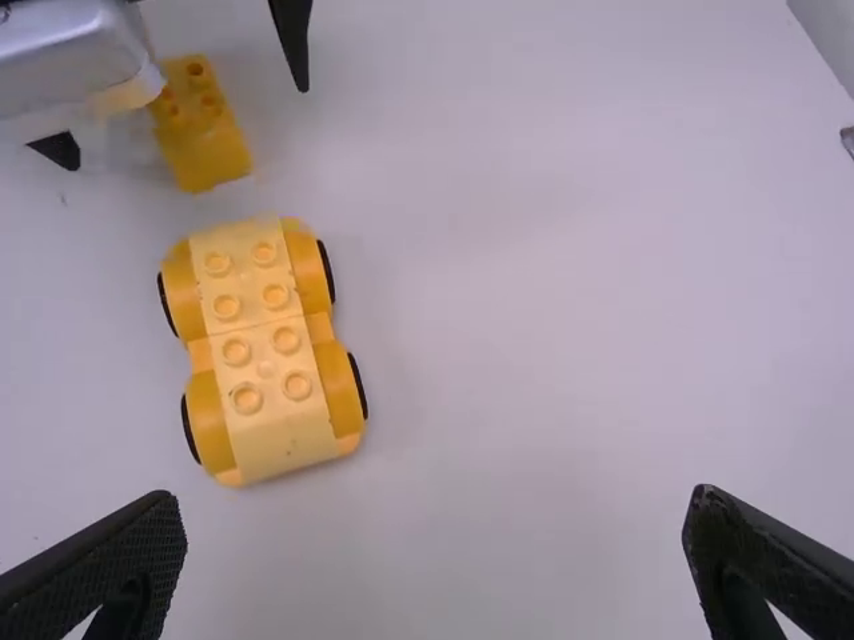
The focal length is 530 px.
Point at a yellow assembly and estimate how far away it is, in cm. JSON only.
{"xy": [274, 406], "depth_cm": 16.7}
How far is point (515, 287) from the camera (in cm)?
24.1
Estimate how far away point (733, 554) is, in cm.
8.0
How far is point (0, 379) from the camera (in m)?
0.190
